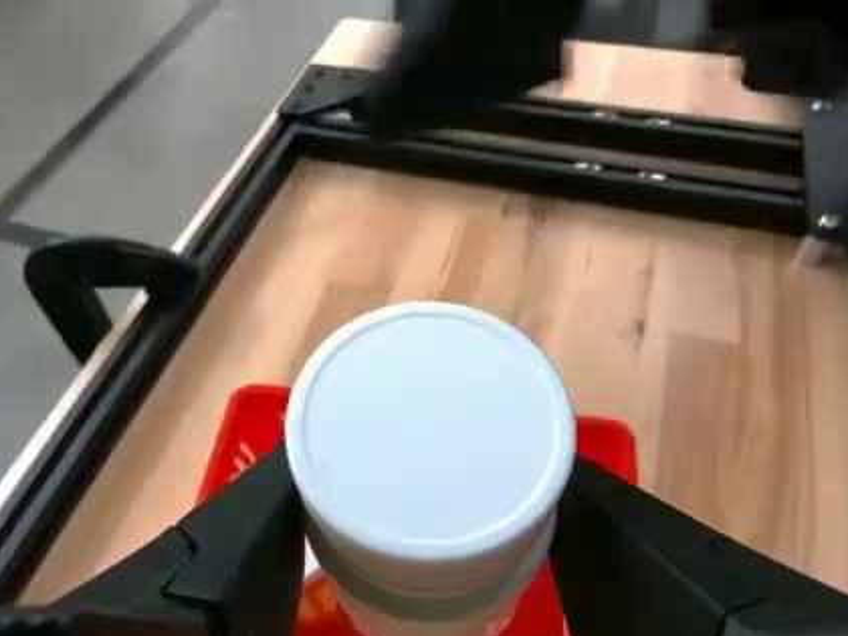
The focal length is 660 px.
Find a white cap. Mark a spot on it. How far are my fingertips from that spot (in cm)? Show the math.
Where the fingertips would meet: at (434, 483), depth ≈ 11.0 cm
White cap: at (431, 422), depth ≈ 7.8 cm
Forward = object depth - fingertip depth = 7.8 - 11.0 = -3.2 cm
Right of the fingertips ≈ -0.3 cm
Down from the fingertips ≈ -1.3 cm
Total distance = √(forward² + right² + down²) = √((-3.2)² + (-0.3)² + (-1.3)²) = 3.5 cm
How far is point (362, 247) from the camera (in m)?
0.38
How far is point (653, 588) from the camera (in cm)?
7.1
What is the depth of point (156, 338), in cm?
33.3
